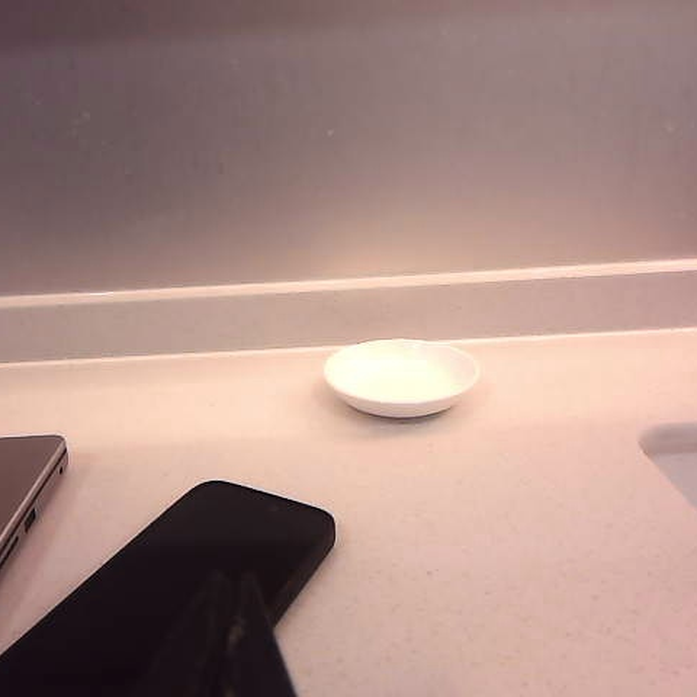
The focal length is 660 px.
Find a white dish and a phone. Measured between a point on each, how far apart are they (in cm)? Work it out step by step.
White dish: at (401, 378), depth: about 46.3 cm
Phone: at (95, 645), depth: about 24.7 cm
Gap across the image: about 17.3 cm
Depth gap = 46.3 - 24.7 = 21.6 cm
Straight-line distance = sqrt(gap across the image^2 + depth gap^2) = sqrt(17.3^2 + 21.6^2) = 27.7 cm
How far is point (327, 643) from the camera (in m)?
0.255
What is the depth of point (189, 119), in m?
0.484
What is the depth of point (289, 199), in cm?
50.8
